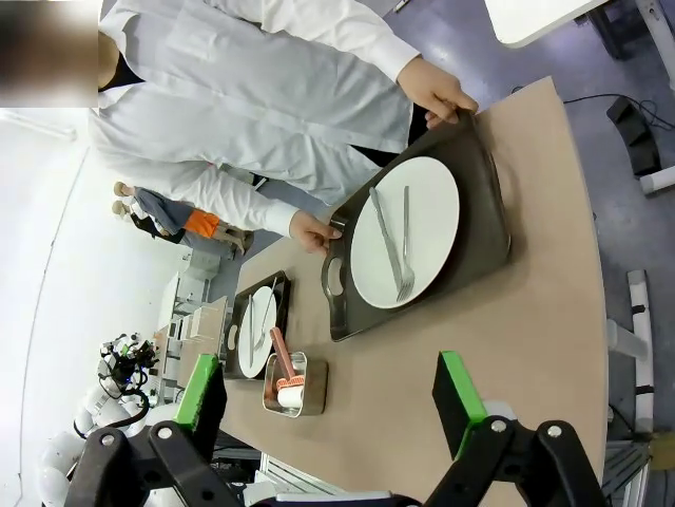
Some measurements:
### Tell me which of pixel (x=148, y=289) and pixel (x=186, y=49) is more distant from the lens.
pixel (x=148, y=289)

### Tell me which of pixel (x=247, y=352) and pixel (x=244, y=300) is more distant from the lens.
pixel (x=244, y=300)

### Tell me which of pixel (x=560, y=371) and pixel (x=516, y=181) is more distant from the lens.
pixel (x=516, y=181)

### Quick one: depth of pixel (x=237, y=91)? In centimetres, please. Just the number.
61.9

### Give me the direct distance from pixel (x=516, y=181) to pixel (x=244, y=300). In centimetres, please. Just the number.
96.5

